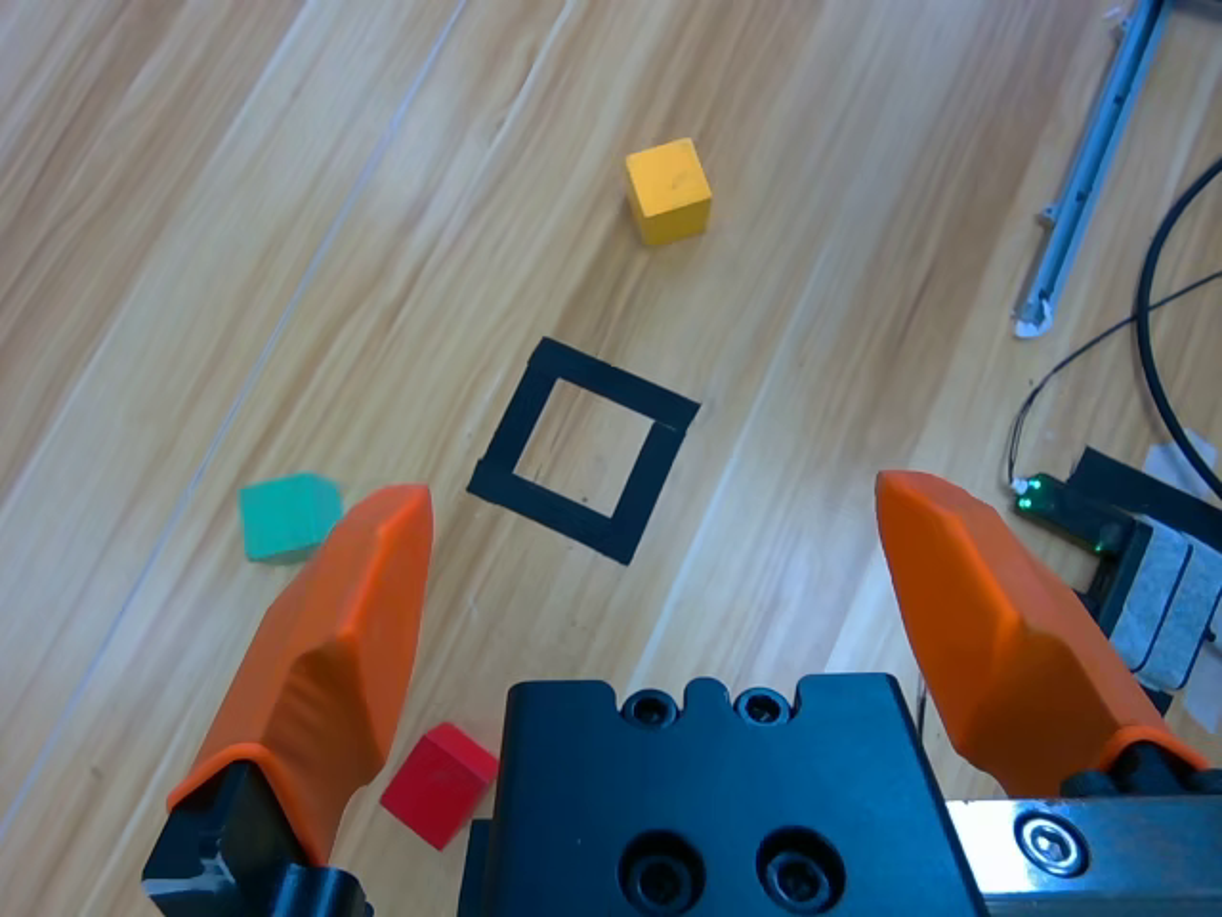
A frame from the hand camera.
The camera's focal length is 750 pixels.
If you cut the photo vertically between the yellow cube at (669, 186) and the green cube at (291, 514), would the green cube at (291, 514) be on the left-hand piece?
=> yes
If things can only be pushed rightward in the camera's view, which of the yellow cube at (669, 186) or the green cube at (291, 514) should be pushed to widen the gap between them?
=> the yellow cube
